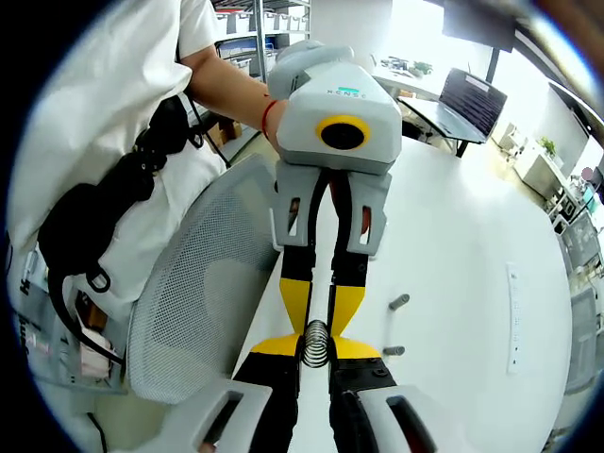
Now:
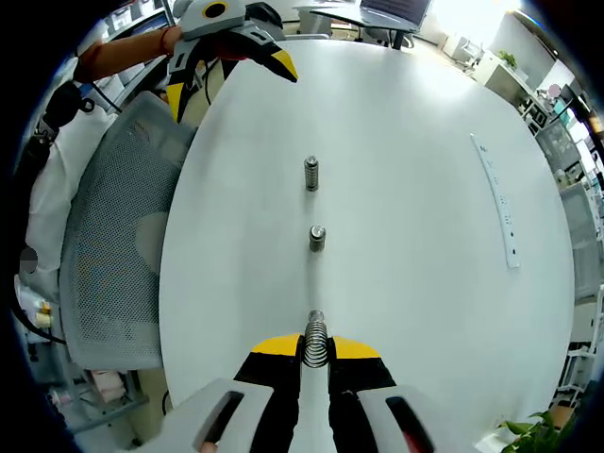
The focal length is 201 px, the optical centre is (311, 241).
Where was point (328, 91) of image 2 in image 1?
[412, 212]
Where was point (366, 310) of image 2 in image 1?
hidden
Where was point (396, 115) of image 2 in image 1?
[457, 247]
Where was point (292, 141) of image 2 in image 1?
[382, 260]
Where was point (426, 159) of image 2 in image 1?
[469, 290]
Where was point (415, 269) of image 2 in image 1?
[441, 373]
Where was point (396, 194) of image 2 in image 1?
[443, 320]
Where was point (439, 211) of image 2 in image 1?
[467, 334]
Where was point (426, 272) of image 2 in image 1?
[447, 375]
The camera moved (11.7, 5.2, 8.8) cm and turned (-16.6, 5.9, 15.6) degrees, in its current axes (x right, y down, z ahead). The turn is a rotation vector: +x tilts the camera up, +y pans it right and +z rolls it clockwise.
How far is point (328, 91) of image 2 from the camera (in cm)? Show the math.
Match in image 1: (412, 212)
Lens distortion: too large to triangulate
Estimated depth ≈ 31.0 cm
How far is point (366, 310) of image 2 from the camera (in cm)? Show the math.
Match in image 1: hidden, so can't triangulate
Estimated depth ≈ 21.7 cm
